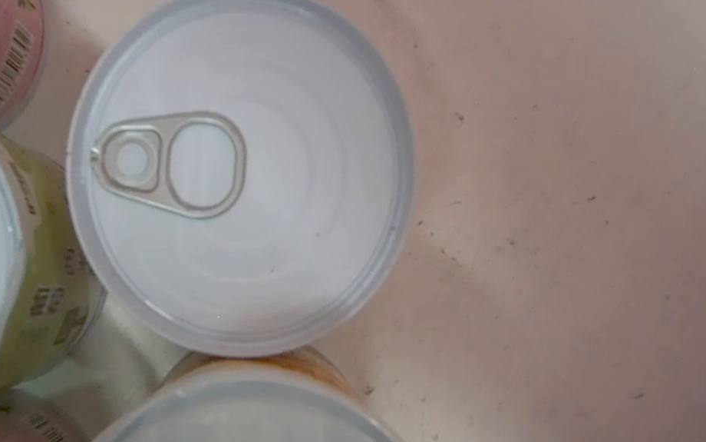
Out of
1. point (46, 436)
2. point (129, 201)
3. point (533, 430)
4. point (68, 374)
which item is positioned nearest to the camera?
point (129, 201)

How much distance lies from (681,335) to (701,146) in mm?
59

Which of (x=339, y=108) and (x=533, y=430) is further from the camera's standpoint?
(x=533, y=430)

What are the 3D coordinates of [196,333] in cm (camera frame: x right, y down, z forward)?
(-3.4, 2.3, 10.7)

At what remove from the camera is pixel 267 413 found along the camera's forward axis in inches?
3.34

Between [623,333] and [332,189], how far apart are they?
0.411 feet

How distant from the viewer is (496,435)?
17.7 centimetres

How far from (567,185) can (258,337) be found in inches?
4.95

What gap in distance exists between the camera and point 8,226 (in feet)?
0.33

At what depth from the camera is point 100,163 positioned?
0.351 ft

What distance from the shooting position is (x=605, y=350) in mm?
186

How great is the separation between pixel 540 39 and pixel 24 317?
0.18 meters

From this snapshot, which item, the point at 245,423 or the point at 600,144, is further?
the point at 600,144

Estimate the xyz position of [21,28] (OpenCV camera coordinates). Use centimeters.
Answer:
(-10.2, -5.5, 14.8)

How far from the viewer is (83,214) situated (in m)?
0.10

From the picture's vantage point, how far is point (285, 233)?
0.369 ft

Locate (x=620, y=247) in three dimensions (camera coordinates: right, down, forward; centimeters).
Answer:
(8.7, 0.9, 19.0)

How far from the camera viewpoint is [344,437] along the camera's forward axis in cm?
8.7

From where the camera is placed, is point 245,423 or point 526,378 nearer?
point 245,423

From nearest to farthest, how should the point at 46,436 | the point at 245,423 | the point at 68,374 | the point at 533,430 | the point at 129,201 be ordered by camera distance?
the point at 245,423, the point at 129,201, the point at 46,436, the point at 68,374, the point at 533,430

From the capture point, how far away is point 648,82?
0.648 ft

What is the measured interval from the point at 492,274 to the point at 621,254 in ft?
0.14

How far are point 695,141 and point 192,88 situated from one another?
171 millimetres
